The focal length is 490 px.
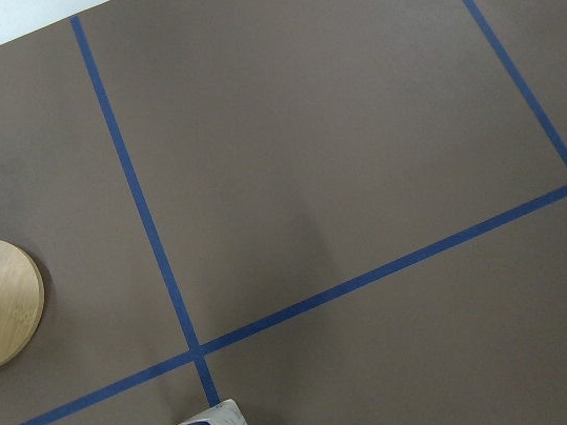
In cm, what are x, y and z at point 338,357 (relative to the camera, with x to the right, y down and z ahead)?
(5.0, 13.2, 44.4)

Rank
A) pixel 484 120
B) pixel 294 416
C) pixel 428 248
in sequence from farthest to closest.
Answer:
1. pixel 484 120
2. pixel 428 248
3. pixel 294 416

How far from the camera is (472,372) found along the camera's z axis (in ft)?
1.426

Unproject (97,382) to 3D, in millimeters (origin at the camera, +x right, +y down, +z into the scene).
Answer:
(-173, 158, 450)

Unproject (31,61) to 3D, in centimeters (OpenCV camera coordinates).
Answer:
(-28.1, -16.8, 54.3)

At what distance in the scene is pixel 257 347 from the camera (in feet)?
1.477

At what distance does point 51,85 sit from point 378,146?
35.9 centimetres

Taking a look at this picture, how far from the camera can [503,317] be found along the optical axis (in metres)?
0.446

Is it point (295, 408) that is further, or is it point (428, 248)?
point (428, 248)

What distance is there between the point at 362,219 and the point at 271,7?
25.8 cm

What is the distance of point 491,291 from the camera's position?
1.483 ft

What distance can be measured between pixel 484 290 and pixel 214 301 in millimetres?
252

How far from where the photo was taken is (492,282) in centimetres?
45.4

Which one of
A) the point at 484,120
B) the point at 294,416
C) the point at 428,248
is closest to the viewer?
the point at 294,416

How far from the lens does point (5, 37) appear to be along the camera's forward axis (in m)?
0.567

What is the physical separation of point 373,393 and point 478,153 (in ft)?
0.828

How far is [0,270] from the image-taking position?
469 millimetres

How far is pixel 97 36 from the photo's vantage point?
1.793 feet

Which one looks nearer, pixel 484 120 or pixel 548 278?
pixel 548 278

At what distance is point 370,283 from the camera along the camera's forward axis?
46.0 cm

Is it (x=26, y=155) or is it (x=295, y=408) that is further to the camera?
(x=26, y=155)

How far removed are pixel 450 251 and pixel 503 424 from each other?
155mm

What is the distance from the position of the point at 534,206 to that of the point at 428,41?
0.662ft
